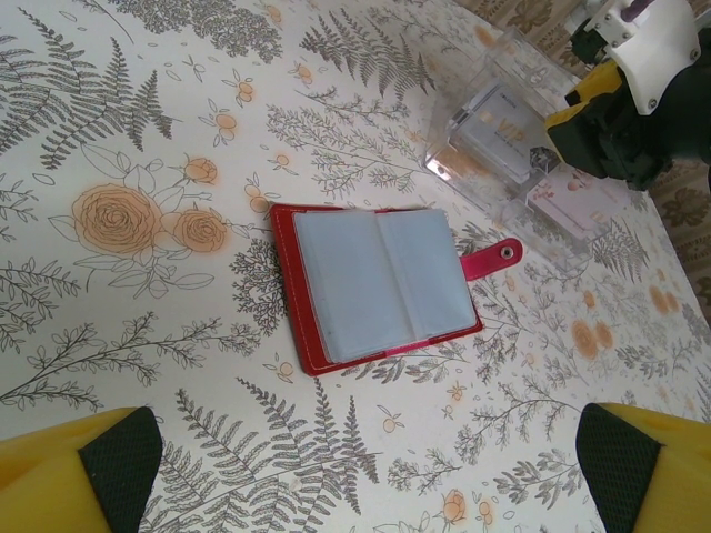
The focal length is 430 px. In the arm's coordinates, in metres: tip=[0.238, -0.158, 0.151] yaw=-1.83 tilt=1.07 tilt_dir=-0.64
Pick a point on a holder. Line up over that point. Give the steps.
Holder: at (378, 288)
Going straight down, the gripper lands at: (195, 466)
Error right in the image ≈ 0.095 m
Error up in the image ≈ 0.108 m
Image right, in the arm's axes = (cos(yaw), sin(yaw)) = (cos(-1.83), sin(-1.83)) = (-0.256, -0.967)
Image up, in the arm's axes = (-sin(yaw), cos(yaw)) = (0.967, -0.256)
Move = error right · image right + error up · image up = 0.095 · (-0.256, -0.967) + 0.108 · (0.967, -0.256) = (0.080, -0.120) m
Target = tip + move = (0.238, -0.158) + (0.080, -0.120) = (0.318, -0.278) m
Distance to move = √(0.080² + (-0.120)²) = 0.144 m
Lined up before the move (within 0.02 m)? 0.144 ≥ 0.02, so no
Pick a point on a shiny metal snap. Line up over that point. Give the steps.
Shiny metal snap: at (508, 253)
Going straight down, the gripper lands at: (195, 466)
Error right in the image ≈ 0.204 m
Error up in the image ≈ 0.155 m
Image right, in the arm's axes = (cos(yaw), sin(yaw)) = (cos(-1.83), sin(-1.83)) = (-0.256, -0.967)
Image up, in the arm's axes = (-sin(yaw), cos(yaw)) = (0.967, -0.256)
Move = error right · image right + error up · image up = 0.204 · (-0.256, -0.967) + 0.155 · (0.967, -0.256) = (0.098, -0.237) m
Target = tip + move = (0.238, -0.158) + (0.098, -0.237) = (0.336, -0.395) m
Distance to move = √(0.098² + (-0.237)²) = 0.256 m
Lined up before the move (within 0.02 m)? 0.256 ≥ 0.02, so no
